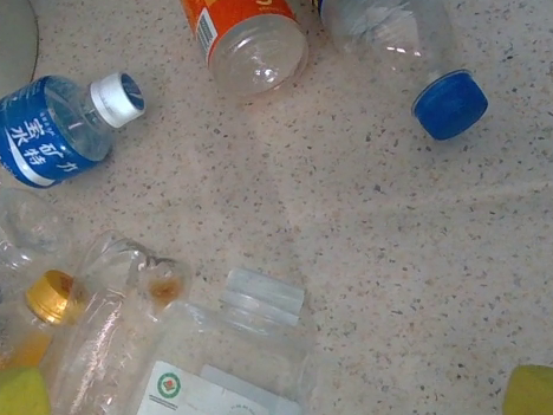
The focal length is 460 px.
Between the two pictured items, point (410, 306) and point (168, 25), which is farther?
point (168, 25)

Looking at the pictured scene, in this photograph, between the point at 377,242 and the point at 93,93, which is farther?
the point at 93,93

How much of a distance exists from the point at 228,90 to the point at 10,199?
0.147 meters

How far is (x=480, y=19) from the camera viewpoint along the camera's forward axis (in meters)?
0.271

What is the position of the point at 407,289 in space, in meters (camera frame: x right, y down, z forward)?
(0.067, 0.042, 0.240)

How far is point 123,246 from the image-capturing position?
0.790 ft

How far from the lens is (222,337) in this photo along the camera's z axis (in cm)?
21.4

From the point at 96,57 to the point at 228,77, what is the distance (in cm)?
15.3

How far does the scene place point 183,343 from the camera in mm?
215

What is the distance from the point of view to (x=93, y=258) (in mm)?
241

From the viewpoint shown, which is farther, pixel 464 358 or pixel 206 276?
pixel 206 276

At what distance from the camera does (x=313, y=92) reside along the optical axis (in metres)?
0.290

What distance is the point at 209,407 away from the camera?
20.1 cm

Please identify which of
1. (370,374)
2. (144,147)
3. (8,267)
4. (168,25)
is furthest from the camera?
(168,25)

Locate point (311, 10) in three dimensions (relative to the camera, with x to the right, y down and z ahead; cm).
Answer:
(2.3, -13.1, 30.9)

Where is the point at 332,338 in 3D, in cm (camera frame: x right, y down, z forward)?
(3.0, 6.9, 24.4)

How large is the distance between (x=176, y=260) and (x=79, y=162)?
9.4 cm

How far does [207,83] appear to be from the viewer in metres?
0.317

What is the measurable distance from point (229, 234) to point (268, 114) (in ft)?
0.265

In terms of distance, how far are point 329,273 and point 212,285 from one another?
0.071 metres

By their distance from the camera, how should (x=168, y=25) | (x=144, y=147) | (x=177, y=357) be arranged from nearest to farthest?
(x=177, y=357) → (x=144, y=147) → (x=168, y=25)

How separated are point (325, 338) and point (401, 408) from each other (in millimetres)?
50

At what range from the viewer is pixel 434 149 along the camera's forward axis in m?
0.257
